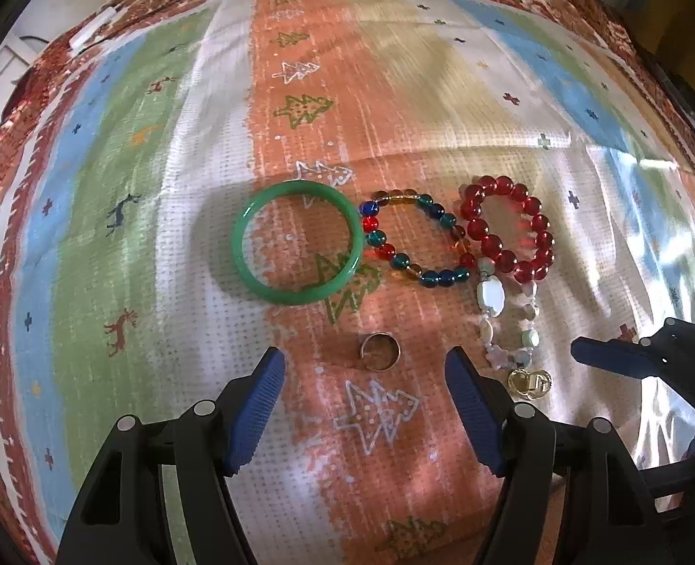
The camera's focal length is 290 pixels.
### Which has the lower depth value, pixel x=496, y=67 or the patterned cloth at x=123, y=252?
the patterned cloth at x=123, y=252

### which is nearer, pixel x=289, y=336 or pixel x=592, y=205
pixel x=289, y=336

### What's the distance from my viewpoint to pixel x=379, y=94? (in millimetres) No need to be exact.
193 mm

### Can you tell me whether pixel x=268, y=230 or pixel x=512, y=414 is closer to the camera?
pixel x=512, y=414

### For this image, determine the depth of pixel x=340, y=291. (in millimetres) No need to be exact.
151 mm

### Judging from the image, how far is pixel x=592, y=205 from the patterned cloth at x=123, y=252? (in millimetres) No need to be exact.
354 mm

